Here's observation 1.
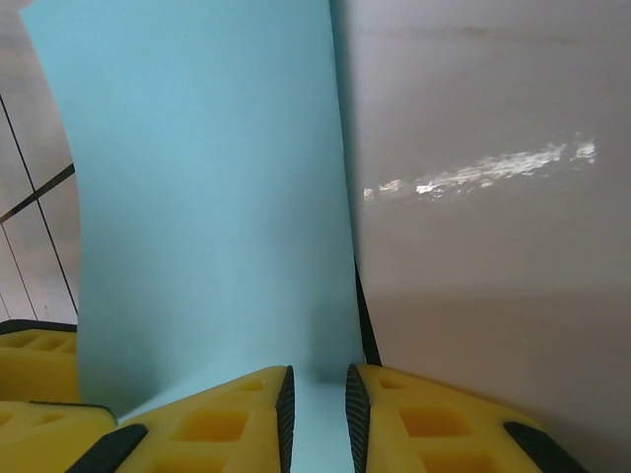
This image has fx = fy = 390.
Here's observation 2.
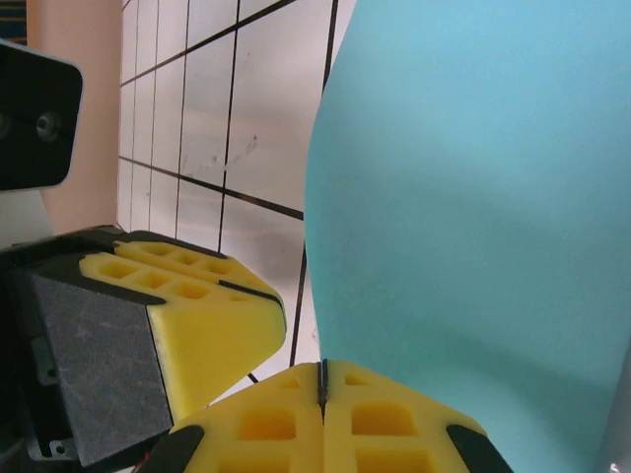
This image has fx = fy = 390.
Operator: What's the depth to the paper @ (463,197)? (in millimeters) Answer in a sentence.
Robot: The paper @ (463,197) sits about 112 millimetres away.
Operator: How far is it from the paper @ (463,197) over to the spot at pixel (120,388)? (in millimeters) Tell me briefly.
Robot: Straight line: 110 millimetres.
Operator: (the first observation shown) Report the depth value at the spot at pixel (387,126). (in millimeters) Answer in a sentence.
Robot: I'd say 71 millimetres.
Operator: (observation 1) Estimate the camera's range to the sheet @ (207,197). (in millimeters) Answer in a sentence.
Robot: The camera is 111 millimetres from the sheet @ (207,197).
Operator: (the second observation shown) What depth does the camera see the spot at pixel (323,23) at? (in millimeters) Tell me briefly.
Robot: Maybe 165 millimetres.
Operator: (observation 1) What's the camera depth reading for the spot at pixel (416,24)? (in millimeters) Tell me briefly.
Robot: 63 millimetres or so.
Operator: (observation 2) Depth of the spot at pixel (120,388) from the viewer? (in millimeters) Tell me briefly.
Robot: About 106 millimetres from the camera.
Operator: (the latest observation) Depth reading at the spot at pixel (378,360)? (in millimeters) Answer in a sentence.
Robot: It's about 140 millimetres away.
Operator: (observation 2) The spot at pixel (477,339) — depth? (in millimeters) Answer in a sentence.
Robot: I'd estimate 110 millimetres.
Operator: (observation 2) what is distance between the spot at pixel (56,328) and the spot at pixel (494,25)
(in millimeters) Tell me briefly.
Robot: Around 144 millimetres.
